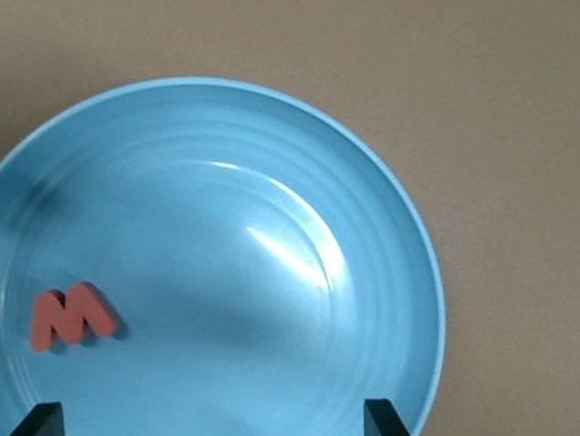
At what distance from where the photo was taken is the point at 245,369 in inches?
8.58

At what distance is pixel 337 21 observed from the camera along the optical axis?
22.0 centimetres

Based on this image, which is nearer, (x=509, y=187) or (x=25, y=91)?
(x=25, y=91)

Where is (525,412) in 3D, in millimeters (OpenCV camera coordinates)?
(109, 90, 243)

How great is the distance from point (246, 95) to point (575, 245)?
0.166m

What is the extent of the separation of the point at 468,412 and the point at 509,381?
2.4 centimetres

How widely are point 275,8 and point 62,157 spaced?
0.353 ft

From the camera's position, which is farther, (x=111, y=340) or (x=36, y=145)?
(x=111, y=340)

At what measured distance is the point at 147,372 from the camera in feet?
0.695

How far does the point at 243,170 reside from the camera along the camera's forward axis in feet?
0.697

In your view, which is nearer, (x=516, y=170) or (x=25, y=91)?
(x=25, y=91)

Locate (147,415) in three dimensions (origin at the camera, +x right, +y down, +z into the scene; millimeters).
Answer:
(-61, 84, 212)

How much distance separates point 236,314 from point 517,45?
171 mm

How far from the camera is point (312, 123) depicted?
19.8 cm

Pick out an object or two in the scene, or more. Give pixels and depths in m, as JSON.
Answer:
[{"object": "red letter", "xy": [71, 316], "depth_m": 0.201}, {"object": "round blue plate", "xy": [378, 235], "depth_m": 0.216}]

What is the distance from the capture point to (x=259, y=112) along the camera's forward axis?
199mm

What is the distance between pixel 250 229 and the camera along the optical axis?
0.708ft

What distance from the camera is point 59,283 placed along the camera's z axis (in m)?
0.205
